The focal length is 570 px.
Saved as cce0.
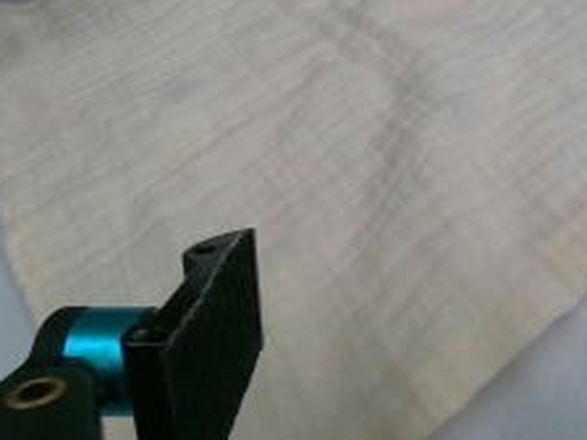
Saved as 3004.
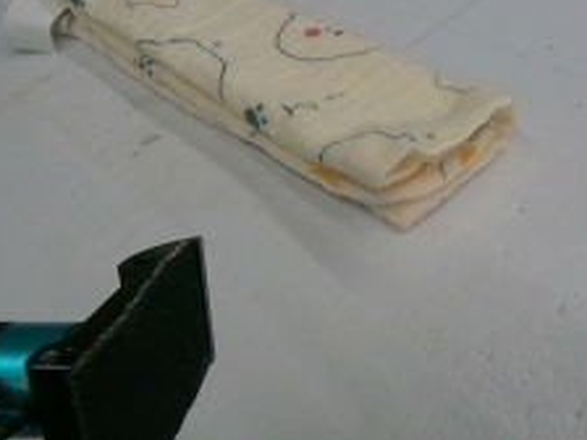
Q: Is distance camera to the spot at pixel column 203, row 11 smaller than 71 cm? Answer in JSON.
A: {"result": true}
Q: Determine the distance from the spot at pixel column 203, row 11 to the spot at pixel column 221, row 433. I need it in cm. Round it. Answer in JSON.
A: {"result_cm": 21}
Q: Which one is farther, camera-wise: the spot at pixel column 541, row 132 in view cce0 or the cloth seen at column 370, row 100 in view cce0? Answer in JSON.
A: {"result": "cloth seen at column 370, row 100 in view cce0"}
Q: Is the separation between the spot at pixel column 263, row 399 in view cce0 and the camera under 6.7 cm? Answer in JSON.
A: {"result": false}
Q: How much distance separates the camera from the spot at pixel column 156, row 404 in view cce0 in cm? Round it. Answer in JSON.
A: {"result_cm": 7}
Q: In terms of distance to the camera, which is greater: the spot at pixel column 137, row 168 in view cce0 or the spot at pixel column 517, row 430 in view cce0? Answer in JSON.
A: {"result": "spot at pixel column 137, row 168 in view cce0"}
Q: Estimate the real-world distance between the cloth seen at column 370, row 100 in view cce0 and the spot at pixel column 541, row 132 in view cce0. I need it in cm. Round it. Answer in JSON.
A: {"result_cm": 6}
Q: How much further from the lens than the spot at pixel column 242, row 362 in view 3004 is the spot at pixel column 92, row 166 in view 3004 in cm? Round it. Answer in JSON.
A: {"result_cm": 8}
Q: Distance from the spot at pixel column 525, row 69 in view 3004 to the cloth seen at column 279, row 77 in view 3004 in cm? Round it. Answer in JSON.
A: {"result_cm": 11}
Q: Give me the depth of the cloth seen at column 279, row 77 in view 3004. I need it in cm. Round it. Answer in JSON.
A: {"result_cm": 24}
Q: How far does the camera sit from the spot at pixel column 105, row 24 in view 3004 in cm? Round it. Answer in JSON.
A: {"result_cm": 31}
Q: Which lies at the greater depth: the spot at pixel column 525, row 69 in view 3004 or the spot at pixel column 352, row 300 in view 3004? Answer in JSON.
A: {"result": "spot at pixel column 525, row 69 in view 3004"}
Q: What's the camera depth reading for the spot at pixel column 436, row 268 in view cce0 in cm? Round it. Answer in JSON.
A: {"result_cm": 16}
